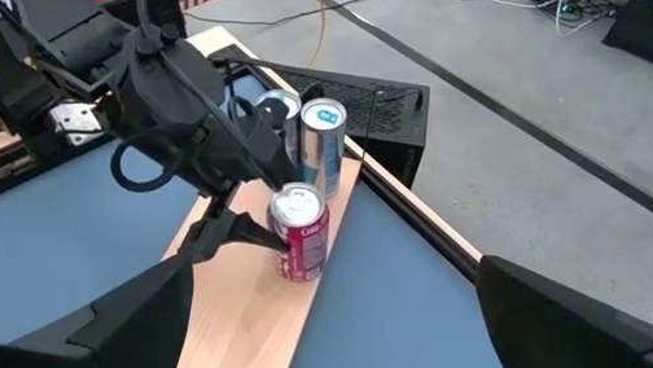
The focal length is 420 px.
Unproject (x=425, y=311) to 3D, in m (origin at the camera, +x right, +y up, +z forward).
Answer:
(0.127, -0.165, 0.541)

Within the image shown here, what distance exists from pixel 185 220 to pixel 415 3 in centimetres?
241.5

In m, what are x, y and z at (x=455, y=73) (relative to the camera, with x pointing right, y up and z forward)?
(0.637, 0.548, 2.141)

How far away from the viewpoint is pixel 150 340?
7.7cm

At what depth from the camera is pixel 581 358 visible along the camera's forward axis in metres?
0.073

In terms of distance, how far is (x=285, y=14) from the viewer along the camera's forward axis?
8.035ft

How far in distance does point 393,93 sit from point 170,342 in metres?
1.159

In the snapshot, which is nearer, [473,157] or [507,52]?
[473,157]

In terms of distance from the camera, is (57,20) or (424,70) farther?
(424,70)

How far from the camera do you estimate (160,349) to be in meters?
0.081

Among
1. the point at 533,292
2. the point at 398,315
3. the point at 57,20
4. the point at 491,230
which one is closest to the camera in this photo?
the point at 533,292

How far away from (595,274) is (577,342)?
162.1cm

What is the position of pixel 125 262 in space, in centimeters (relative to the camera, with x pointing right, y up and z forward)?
(-27.9, -10.8, 55.6)

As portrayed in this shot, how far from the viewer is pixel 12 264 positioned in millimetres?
544

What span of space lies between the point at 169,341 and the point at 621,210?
6.207 feet

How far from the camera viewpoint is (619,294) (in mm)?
1377

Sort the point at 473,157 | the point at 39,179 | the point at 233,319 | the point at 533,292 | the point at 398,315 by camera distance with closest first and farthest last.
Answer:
the point at 533,292, the point at 233,319, the point at 398,315, the point at 39,179, the point at 473,157

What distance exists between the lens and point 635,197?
1649mm

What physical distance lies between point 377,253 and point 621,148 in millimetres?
1706

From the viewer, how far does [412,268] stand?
58.0cm

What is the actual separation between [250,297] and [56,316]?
0.845ft

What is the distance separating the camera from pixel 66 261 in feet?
1.813
